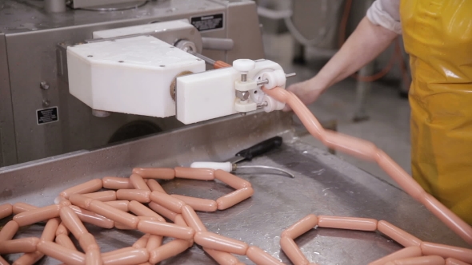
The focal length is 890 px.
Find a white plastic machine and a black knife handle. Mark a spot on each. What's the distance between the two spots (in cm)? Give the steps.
White plastic machine: pixel (165, 77), depth ≈ 183.4 cm
Black knife handle: pixel (260, 148), depth ≈ 212.7 cm
Difference in the image plane ≈ 25.5 cm
Depth difference = 212.7 − 183.4 = 29.3 cm
Distance = √(difference in the image plane² + depth difference²) = √(25.5² + 29.3²) = 38.8 cm
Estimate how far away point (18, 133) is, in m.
2.017
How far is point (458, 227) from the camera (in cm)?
180.8
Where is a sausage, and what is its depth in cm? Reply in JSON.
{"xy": [347, 223], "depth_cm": 185.1}
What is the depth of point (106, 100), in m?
1.897
